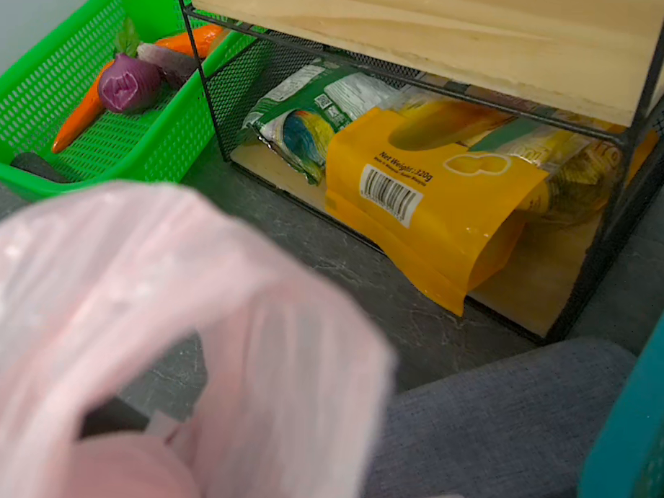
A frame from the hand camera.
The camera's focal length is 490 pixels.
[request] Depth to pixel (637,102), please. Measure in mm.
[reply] 217 mm
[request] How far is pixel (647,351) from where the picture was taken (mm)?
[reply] 236 mm
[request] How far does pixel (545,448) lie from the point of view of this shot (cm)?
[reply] 29.1 cm
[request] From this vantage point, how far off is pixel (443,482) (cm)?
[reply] 28.3 cm
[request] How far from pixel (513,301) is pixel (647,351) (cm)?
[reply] 12.4 cm
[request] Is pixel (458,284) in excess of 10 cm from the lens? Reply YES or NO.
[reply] YES
